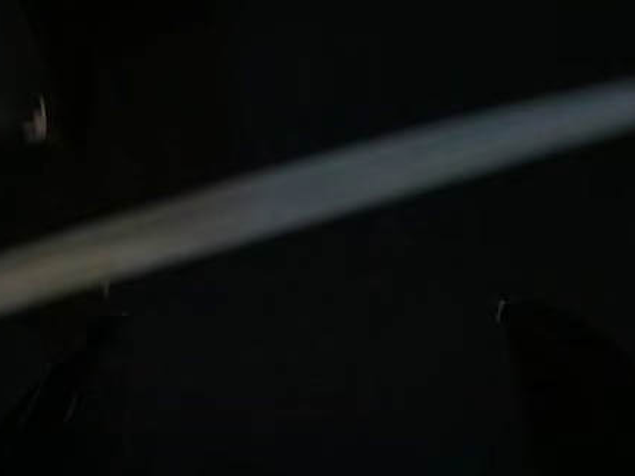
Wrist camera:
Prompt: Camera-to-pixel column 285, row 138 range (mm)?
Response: 490

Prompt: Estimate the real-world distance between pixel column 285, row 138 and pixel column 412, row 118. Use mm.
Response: 109

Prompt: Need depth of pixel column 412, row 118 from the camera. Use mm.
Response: 507

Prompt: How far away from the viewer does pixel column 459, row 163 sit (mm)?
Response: 524

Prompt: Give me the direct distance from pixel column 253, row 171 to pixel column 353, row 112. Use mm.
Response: 96

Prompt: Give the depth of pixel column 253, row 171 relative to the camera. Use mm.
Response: 494

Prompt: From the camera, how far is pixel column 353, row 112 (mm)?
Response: 495

